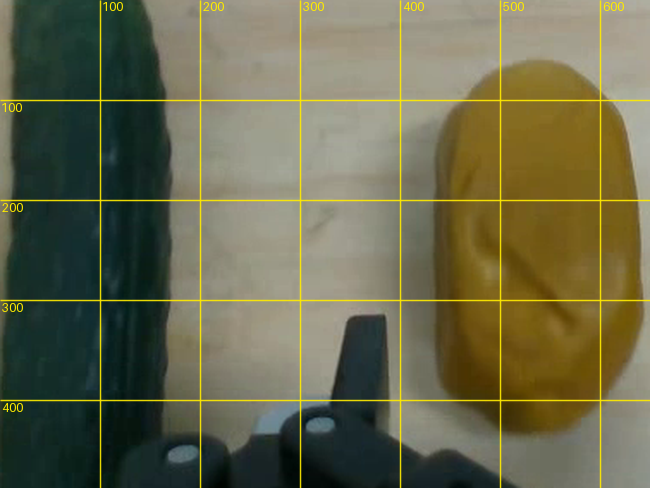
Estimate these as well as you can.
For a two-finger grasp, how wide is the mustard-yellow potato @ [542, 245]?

4.9 cm.

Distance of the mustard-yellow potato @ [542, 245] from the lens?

23.6 cm.

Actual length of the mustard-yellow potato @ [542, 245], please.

9.0 cm.

